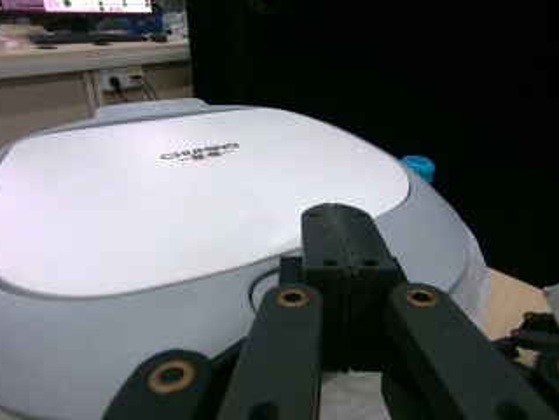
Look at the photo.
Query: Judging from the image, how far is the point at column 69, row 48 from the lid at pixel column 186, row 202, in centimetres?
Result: approximately 161.8 centimetres
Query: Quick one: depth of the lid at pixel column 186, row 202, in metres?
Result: approximately 0.143 metres
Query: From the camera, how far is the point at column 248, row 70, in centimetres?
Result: approximately 137.9 centimetres
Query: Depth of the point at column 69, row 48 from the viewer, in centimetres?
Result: approximately 145.0 centimetres
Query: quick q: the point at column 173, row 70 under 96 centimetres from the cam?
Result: no
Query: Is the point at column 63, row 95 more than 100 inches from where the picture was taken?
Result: no
